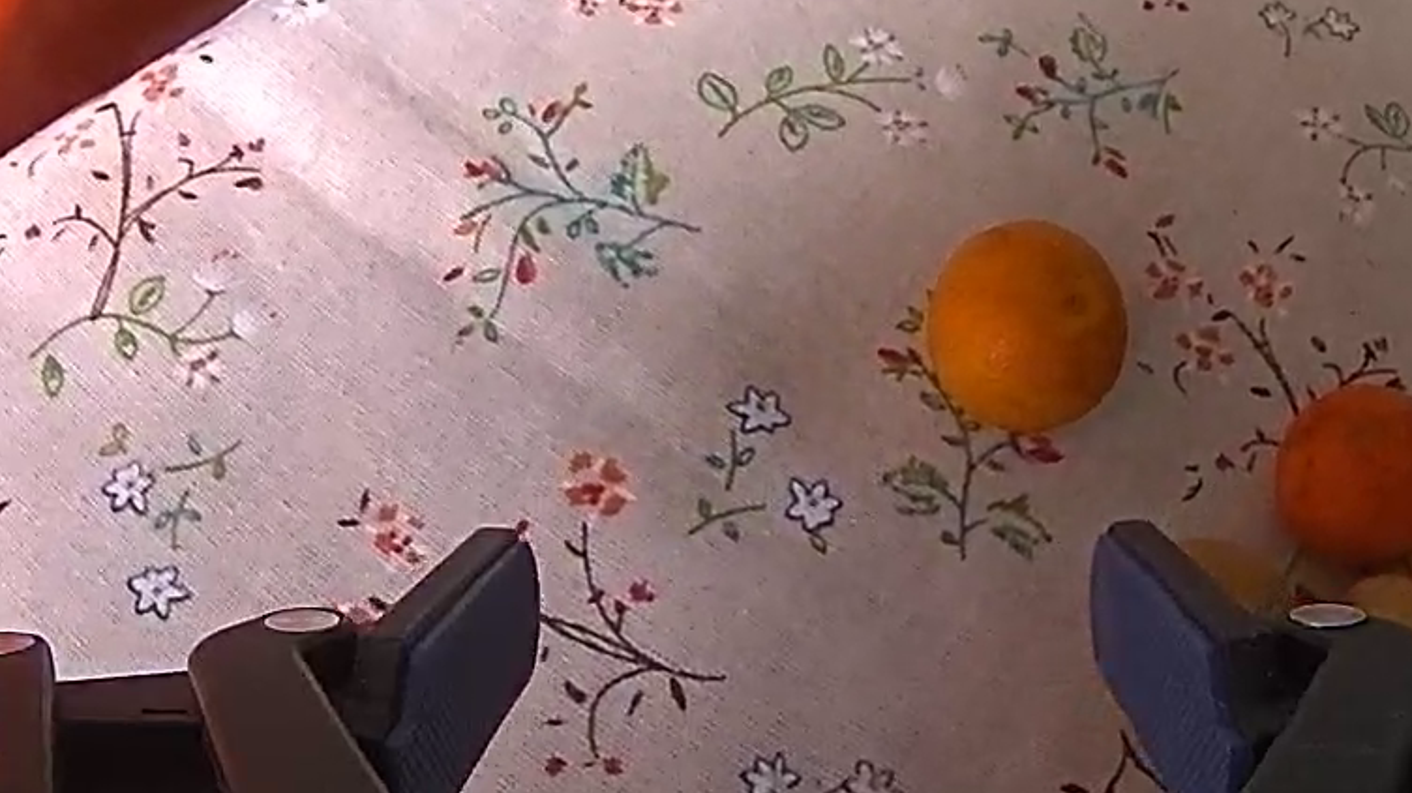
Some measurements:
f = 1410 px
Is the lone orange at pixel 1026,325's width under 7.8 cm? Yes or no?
yes
